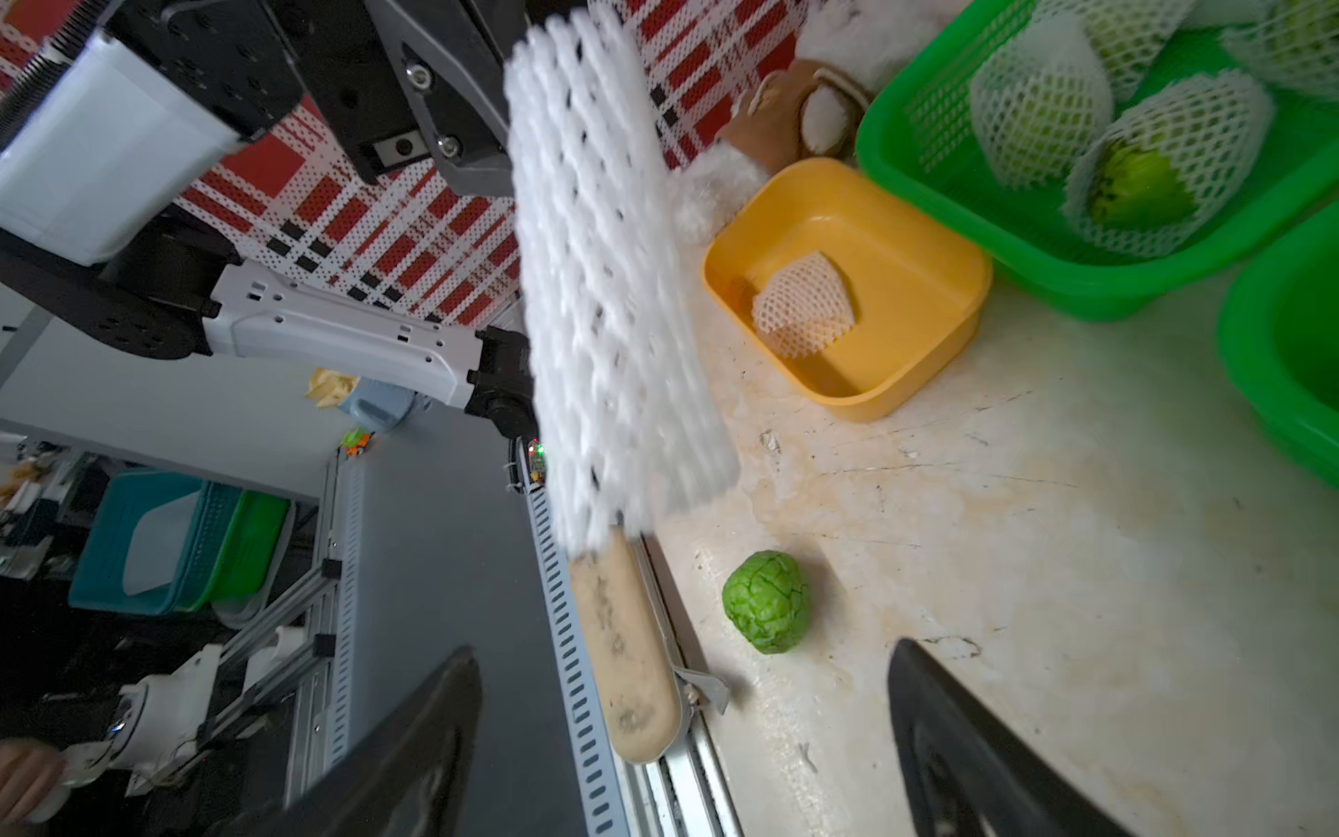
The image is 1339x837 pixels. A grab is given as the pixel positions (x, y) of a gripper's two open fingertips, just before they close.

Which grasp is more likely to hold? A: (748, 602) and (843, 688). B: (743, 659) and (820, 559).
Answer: B

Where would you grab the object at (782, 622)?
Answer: [[760, 671], [788, 539]]

